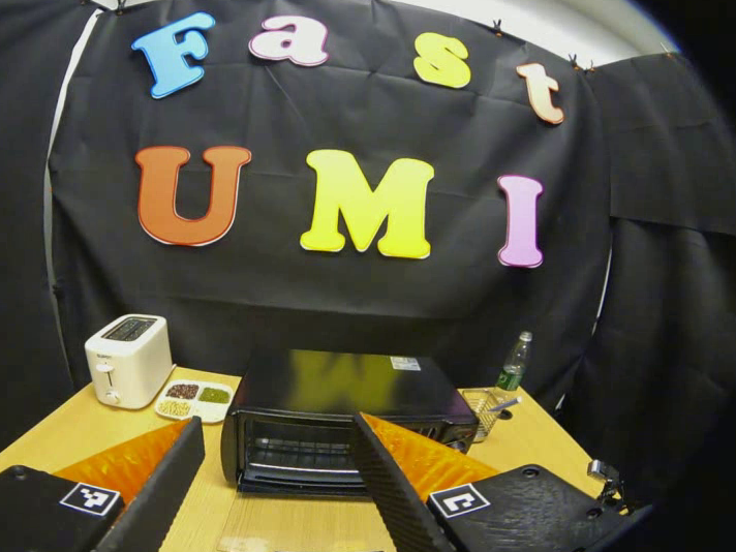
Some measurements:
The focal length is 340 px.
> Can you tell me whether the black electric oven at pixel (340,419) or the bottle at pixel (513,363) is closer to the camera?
The black electric oven.
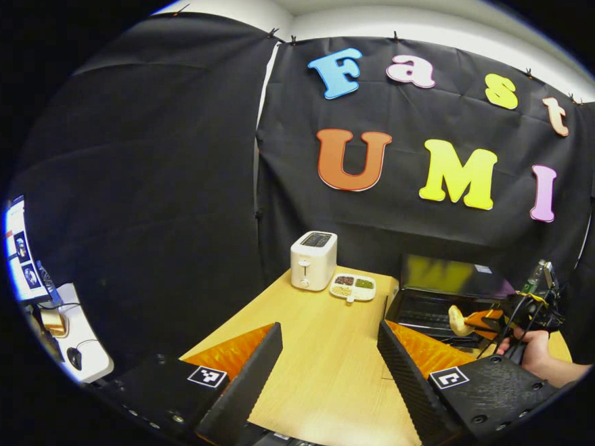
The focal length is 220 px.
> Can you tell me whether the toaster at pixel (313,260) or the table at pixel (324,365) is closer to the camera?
The table.
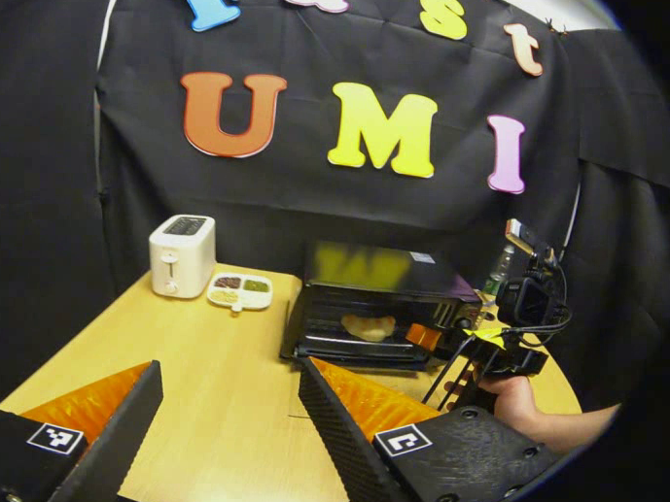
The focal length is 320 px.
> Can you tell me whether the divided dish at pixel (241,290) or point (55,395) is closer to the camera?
Point (55,395).
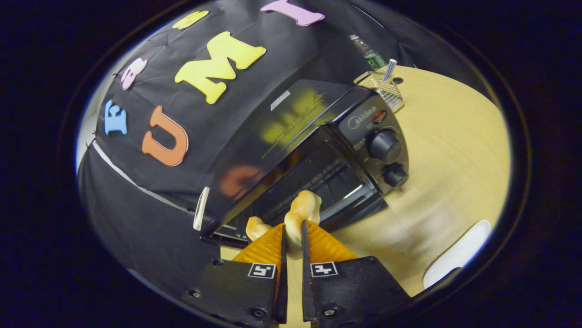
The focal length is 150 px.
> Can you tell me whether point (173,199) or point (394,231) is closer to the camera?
Point (394,231).
